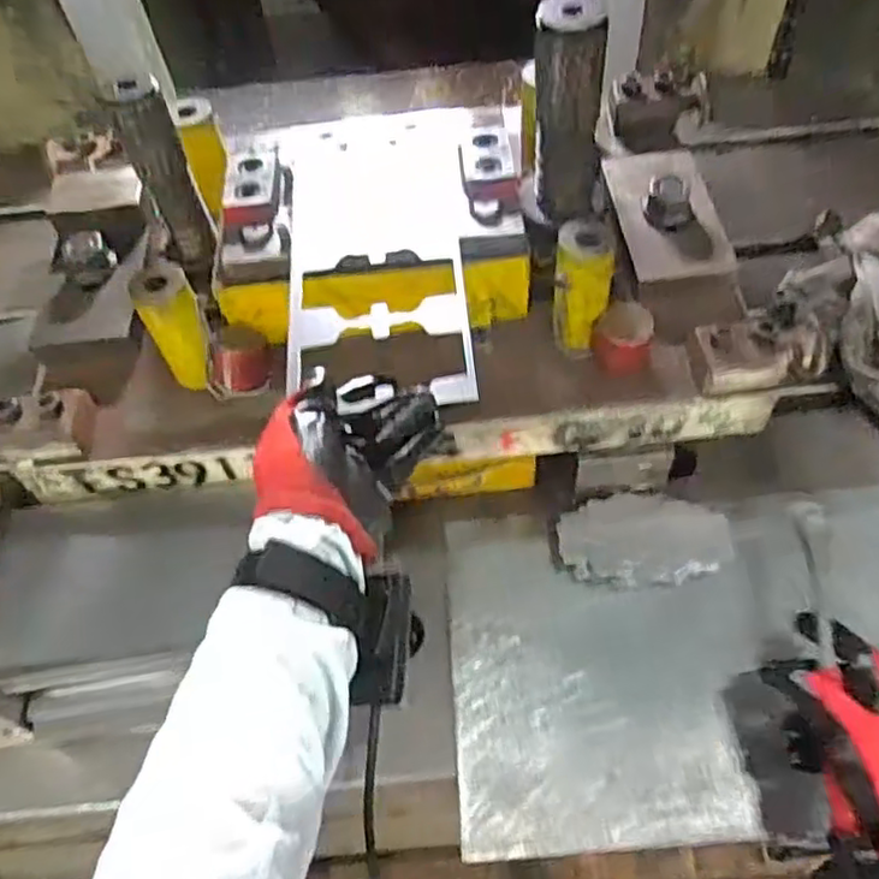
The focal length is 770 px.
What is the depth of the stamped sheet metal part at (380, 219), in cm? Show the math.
Endpoints: (436, 109), (445, 406)
Actual span ≈ 21.7 cm
Span in the image = sqrt((445 - 436)^2 + (406 - 109)^2) = 297 px
Depth = focal length * actual span / span in the image = 770 * 21.7 / 297 = 56.3 cm
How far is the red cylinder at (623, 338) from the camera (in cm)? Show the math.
Endpoints: (618, 299), (618, 376)
Actual span ≈ 5.6 cm
Span in the image = 376 - 299 = 77 px
Depth = focal length * actual span / span in the image = 770 * 5.6 / 77 = 56.0 cm
